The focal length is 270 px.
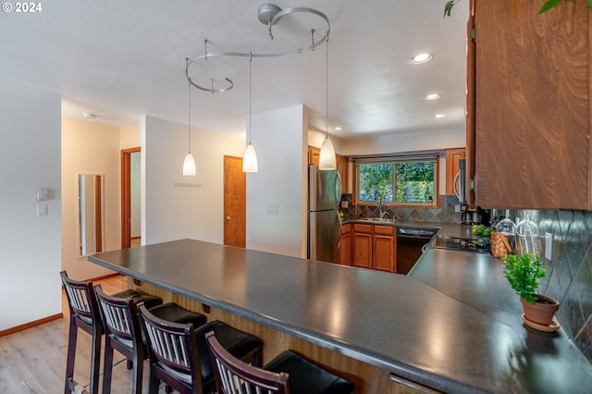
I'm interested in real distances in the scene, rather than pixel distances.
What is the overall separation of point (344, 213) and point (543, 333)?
181 inches

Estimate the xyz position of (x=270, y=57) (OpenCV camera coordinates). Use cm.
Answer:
(-20, -108, 213)

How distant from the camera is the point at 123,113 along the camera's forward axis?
11.9 feet

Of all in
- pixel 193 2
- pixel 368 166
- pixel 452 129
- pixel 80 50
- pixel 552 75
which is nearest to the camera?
pixel 552 75

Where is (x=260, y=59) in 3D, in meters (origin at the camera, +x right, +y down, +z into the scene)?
(-0.28, -1.09, 2.16)

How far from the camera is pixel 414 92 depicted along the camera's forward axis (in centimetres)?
287

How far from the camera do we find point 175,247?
2367mm

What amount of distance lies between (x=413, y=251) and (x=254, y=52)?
3742 millimetres

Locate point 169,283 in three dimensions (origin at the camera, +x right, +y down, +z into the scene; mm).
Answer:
(-679, 465, 1471)

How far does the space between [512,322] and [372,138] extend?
429 cm

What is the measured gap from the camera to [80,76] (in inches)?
97.8

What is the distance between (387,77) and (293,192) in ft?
5.22

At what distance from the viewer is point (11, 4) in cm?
156

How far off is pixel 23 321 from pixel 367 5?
4.06 metres

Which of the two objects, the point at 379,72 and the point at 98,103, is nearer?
the point at 379,72

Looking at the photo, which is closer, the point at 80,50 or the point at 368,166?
the point at 80,50

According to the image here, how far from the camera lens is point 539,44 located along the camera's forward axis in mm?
788

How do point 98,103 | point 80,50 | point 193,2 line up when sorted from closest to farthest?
point 193,2 < point 80,50 < point 98,103

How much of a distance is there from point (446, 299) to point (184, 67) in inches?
97.9

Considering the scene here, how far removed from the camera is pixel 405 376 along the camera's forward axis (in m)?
0.83

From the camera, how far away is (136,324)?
52.9 inches

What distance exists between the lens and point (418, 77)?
2492mm

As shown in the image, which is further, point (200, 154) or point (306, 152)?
point (200, 154)
